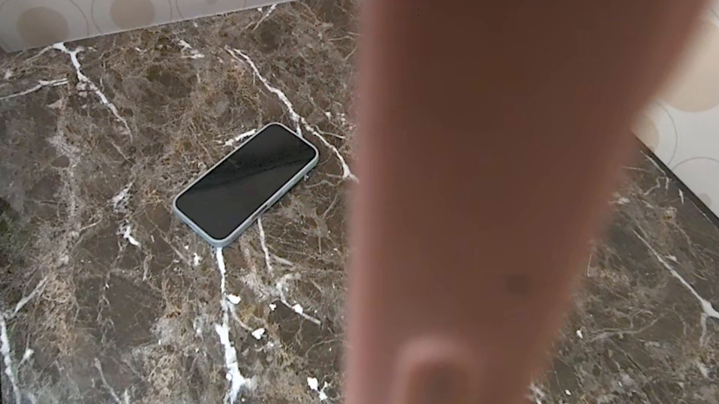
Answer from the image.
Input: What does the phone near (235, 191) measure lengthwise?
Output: Approximately 15.1 cm.
